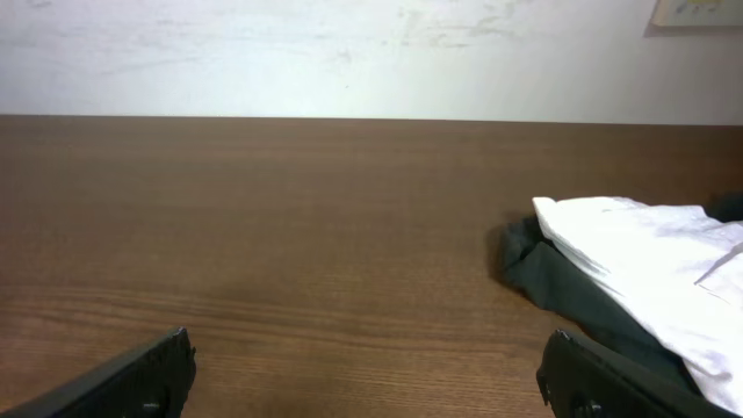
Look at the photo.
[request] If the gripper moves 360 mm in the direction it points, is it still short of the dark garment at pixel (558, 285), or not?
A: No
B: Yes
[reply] A
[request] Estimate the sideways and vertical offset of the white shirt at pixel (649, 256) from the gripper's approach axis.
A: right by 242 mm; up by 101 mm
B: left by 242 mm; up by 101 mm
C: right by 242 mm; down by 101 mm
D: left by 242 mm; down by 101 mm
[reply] C
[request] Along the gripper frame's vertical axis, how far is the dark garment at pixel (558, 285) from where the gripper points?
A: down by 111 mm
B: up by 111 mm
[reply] A
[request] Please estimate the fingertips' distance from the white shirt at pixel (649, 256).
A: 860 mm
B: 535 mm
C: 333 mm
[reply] C
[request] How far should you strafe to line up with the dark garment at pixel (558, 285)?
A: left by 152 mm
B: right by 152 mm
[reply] B
